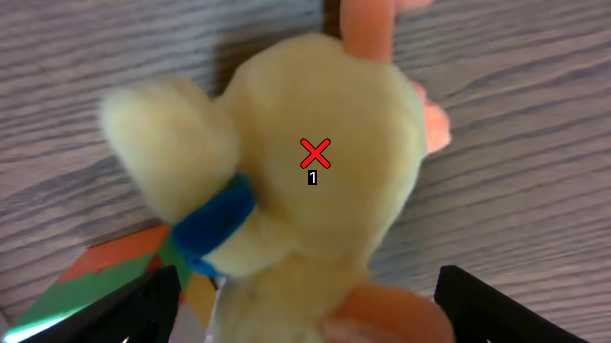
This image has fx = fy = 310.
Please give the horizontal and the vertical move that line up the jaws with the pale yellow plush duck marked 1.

Right 0.4 cm, up 3.5 cm

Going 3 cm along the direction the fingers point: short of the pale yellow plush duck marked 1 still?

No

